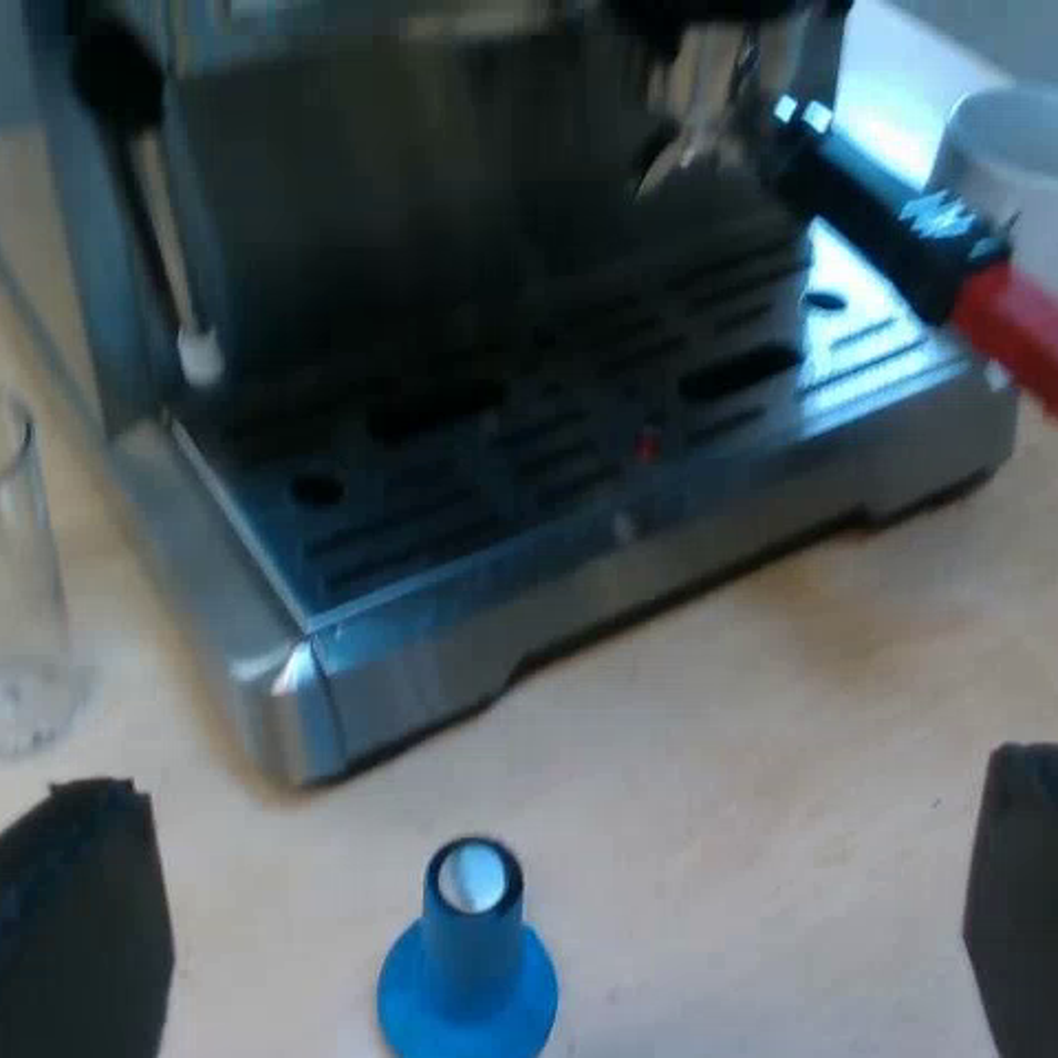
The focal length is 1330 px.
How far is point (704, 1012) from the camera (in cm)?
38.6
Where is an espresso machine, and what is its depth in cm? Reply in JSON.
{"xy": [457, 329], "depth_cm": 50.5}
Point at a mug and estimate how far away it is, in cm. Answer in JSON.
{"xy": [1039, 155], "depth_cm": 59.3}
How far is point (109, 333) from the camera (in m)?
0.437
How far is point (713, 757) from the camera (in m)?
0.448
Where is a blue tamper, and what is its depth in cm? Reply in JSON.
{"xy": [466, 990], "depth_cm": 34.8}
